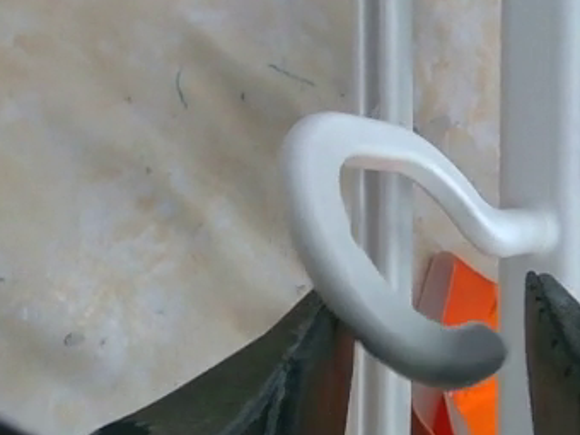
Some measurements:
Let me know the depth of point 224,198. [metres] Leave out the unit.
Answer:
0.308
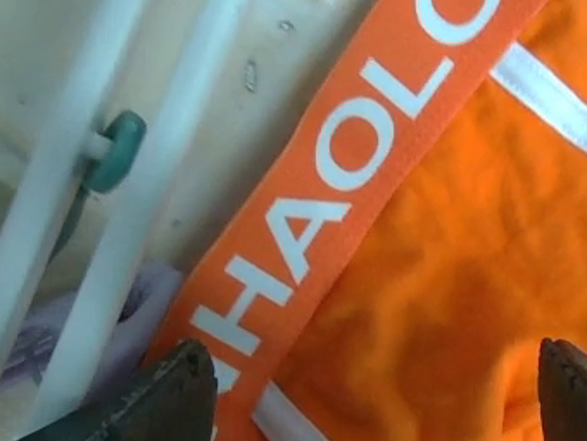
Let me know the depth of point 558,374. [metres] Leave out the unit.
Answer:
0.127
